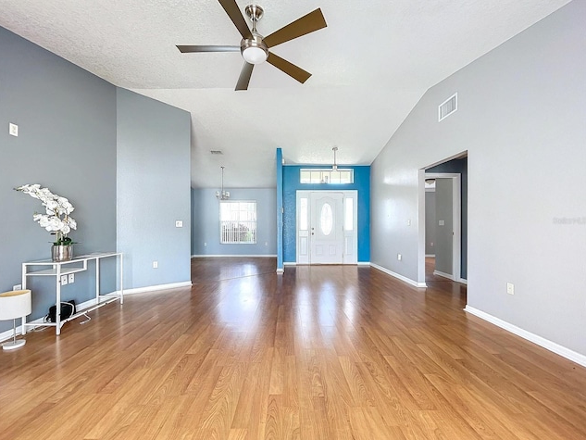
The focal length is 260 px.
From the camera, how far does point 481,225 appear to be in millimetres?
3224

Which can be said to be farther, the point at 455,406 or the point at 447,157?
the point at 447,157

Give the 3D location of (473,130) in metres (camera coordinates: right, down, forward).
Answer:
(2.28, -1.13, 3.32)

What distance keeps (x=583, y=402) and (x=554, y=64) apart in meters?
2.72

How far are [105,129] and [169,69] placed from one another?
1389 millimetres

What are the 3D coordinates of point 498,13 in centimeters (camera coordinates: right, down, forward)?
(195, -196, 250)

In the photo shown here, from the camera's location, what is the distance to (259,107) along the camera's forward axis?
16.1ft

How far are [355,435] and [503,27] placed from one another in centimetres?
381

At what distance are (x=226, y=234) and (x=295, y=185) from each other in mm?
3430

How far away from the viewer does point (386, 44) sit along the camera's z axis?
3.00 metres

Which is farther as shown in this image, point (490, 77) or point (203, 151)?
point (203, 151)

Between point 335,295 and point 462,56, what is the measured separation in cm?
363

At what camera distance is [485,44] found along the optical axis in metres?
2.97

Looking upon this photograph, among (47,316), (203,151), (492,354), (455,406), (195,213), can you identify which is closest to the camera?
(455,406)

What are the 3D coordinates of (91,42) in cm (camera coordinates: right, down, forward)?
(-230, -202, 297)

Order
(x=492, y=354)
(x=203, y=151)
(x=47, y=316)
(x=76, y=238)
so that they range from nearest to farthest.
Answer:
(x=492, y=354)
(x=47, y=316)
(x=76, y=238)
(x=203, y=151)

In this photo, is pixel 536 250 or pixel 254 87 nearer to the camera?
pixel 536 250

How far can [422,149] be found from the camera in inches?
177

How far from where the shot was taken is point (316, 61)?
133 inches

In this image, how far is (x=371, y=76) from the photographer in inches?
147

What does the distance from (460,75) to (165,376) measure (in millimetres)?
4725

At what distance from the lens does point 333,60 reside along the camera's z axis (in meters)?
3.36

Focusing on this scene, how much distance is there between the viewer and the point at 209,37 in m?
2.88
